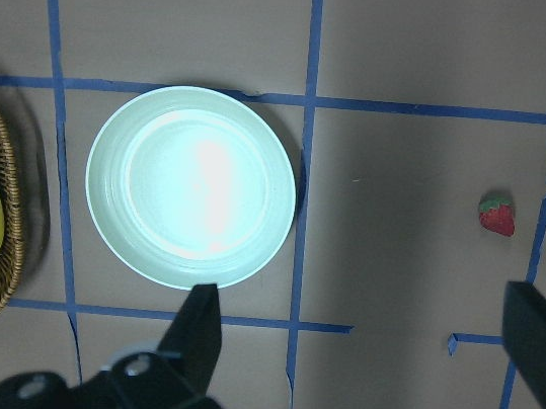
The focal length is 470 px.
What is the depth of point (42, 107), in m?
0.450
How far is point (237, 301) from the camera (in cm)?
49.6
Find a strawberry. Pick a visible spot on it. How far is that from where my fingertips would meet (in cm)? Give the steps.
Where the fingertips would meet: pixel (360, 297), depth: about 15.9 cm
Strawberry: pixel (496, 214), depth: about 43.7 cm
Forward = object depth - fingertip depth = 43.7 - 15.9 = 27.8 cm
Right of the fingertips: about 14.6 cm
Down from the fingertips: about -0.9 cm
Total distance = sqrt(forward^2 + right^2 + down^2) = sqrt(27.8^2 + 14.6^2 + (-0.9)^2) = 31.4 cm
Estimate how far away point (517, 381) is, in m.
0.512
